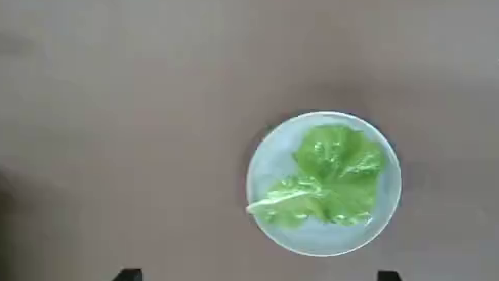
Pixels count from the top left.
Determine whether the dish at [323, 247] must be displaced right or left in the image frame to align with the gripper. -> Left
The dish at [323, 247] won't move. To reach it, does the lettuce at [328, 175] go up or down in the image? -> Down
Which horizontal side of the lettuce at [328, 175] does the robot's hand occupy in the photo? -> Left
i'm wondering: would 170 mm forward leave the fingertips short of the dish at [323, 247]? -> Yes
